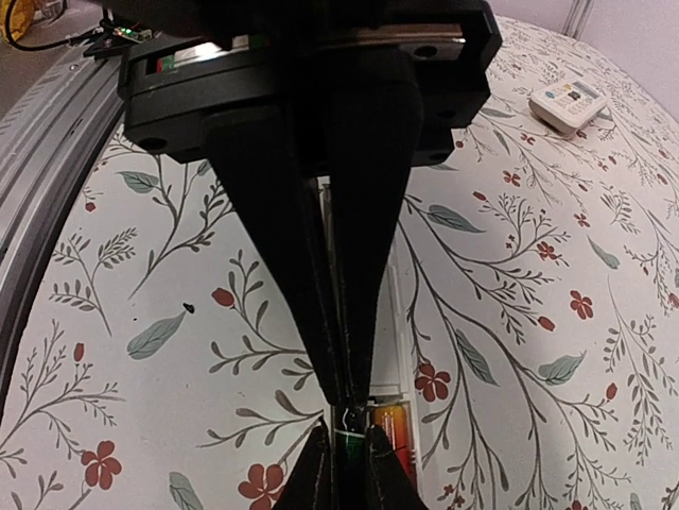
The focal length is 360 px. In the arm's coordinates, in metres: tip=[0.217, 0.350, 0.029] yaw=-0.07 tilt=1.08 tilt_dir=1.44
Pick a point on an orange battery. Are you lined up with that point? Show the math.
Orange battery: pixel (389, 417)
Going straight down, the gripper lands at: (345, 437)
Offset right in the picture ≈ 0.014 m
Offset up in the picture ≈ 0.007 m
Picture right, in the arm's axes = (cos(yaw), sin(yaw)) = (cos(-0.07), sin(-0.07)) = (0.998, -0.070)
Picture up, in the arm's axes = (-sin(yaw), cos(yaw)) = (0.070, 0.998)
Move = offset right × picture right + offset up × picture up = 0.014 × (0.998, -0.070) + 0.007 × (0.070, 0.998) = (0.014, 0.006) m
Target = tip + move = (0.217, 0.350) + (0.014, 0.006) = (0.231, 0.356) m
Length of the move = √(0.014² + 0.006²) = 0.015 m
Lined up (within 0.02 m)? 0.015 < 0.02, so yes
